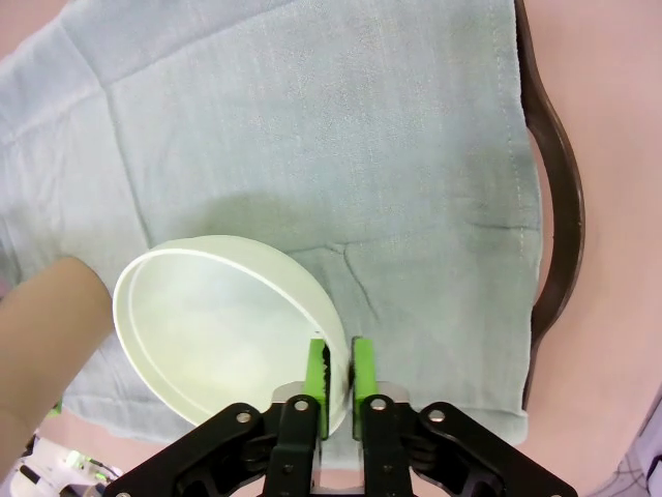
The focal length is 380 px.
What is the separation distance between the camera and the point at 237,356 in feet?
0.618

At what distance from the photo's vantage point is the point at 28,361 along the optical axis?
16.0 cm

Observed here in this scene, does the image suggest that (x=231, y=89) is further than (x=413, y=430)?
Yes

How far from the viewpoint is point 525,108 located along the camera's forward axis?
0.125 m

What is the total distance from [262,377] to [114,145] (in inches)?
6.08

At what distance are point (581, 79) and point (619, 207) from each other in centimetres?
5.8

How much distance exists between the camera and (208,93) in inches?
6.25

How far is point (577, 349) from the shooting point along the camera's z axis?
16.5 centimetres

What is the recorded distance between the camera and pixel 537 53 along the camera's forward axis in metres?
0.113

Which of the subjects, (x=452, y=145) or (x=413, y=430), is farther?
(x=452, y=145)

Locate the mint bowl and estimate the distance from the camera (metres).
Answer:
(222,322), 0.184 metres

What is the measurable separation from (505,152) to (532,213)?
0.030m

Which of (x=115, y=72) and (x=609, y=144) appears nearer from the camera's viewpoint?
(x=609, y=144)

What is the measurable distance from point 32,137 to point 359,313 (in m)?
0.259

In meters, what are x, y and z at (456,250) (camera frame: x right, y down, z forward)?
(0.059, -0.004, 0.159)

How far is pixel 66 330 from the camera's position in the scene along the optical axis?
0.639 ft

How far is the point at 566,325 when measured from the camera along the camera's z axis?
161mm

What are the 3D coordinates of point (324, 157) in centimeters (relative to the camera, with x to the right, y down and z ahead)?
(0.1, -4.3, 15.6)
